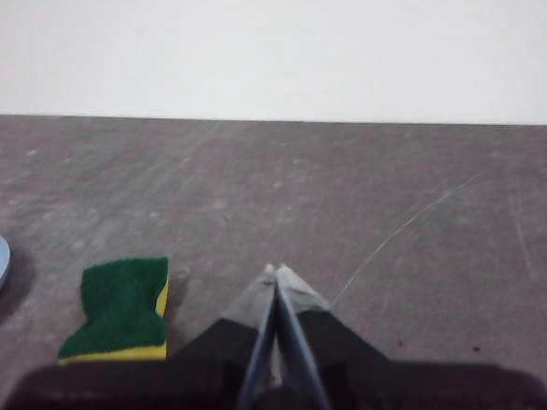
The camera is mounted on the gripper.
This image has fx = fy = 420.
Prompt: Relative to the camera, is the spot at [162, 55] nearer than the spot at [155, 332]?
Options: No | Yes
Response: No

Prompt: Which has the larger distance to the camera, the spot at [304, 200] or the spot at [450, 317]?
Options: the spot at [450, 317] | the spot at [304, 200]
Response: the spot at [304, 200]

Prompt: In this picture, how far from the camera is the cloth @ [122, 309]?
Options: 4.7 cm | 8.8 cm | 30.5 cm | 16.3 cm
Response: 30.5 cm

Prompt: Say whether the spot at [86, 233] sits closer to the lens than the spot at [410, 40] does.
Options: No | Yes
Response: Yes

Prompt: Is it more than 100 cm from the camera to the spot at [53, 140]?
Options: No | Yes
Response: No

